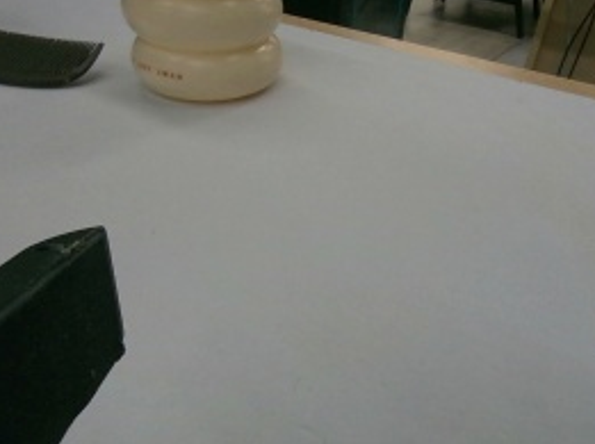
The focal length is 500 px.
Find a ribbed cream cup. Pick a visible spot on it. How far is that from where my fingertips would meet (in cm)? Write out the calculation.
Where the fingertips would meet: pixel (366, 281), depth ≈ 11.2 cm
Ribbed cream cup: pixel (204, 37), depth ≈ 29.8 cm
Ahead = object depth - fingertip depth = 29.8 - 11.2 = 18.6 cm
Right of the fingertips ≈ -8.3 cm
Down from the fingertips ≈ -13.6 cm
Distance = √(ahead² + right² + down²) = √(18.6² + (-8.3)² + (-13.6)²) = 24.5 cm
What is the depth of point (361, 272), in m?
0.205
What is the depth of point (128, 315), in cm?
18.1
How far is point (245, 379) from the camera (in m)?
0.161
